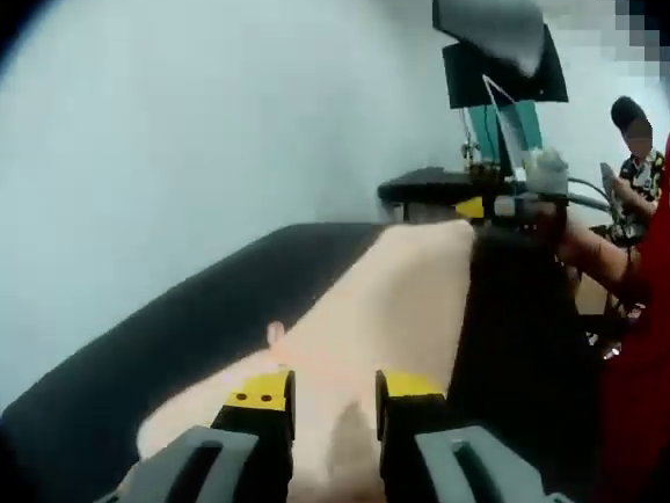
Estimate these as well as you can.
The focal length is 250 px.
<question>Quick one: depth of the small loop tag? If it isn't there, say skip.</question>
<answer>25.7 centimeters</answer>
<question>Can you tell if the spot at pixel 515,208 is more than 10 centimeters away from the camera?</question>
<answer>yep</answer>
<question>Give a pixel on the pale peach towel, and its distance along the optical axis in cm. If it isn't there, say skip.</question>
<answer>392,297, 27.7 centimeters</answer>
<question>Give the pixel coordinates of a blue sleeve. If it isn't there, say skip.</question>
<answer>skip</answer>
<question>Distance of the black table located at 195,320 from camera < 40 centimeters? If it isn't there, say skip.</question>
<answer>yep</answer>
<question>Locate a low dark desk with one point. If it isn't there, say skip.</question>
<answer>427,190</answer>
